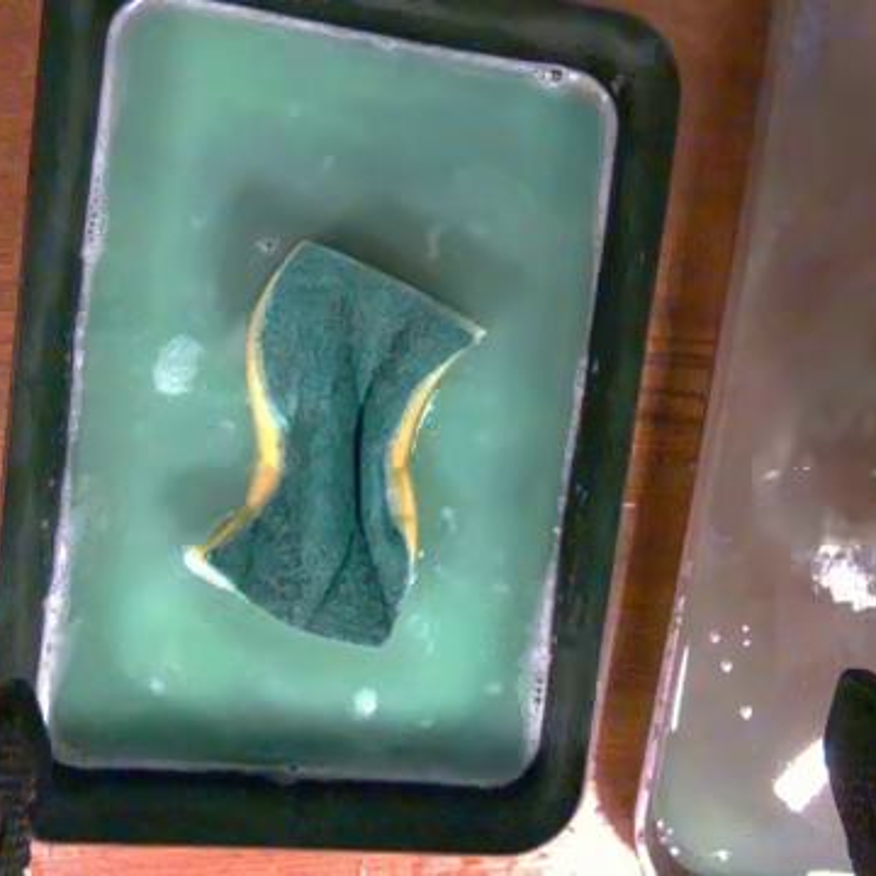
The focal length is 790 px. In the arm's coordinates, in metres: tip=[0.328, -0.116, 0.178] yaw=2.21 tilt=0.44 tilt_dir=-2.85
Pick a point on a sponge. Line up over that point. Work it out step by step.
Sponge: pixel (339, 439)
Going straight down, the gripper lands at: (362, 519)
Offset right in the picture ≈ -0.008 m
Offset up in the picture ≈ 0.027 m
Picture right, in the arm's axes = (cos(yaw), sin(yaw)) = (cos(2.21), sin(2.21)) = (-0.597, 0.803)
Picture up, in the arm's axes = (-sin(yaw), cos(yaw)) = (-0.803, -0.597)
Move = offset right × picture right + offset up × picture up = -0.008 × (-0.597, 0.803) + 0.027 × (-0.803, -0.597) = (-0.017, -0.023) m
Goal = tip + move = (0.328, -0.116) + (-0.017, -0.023) = (0.311, -0.139) m
Length of the move = √((-0.017)² + (-0.023)²) = 0.029 m
Lined up already (within 0.02 m)? 0.029 ≥ 0.02, so no
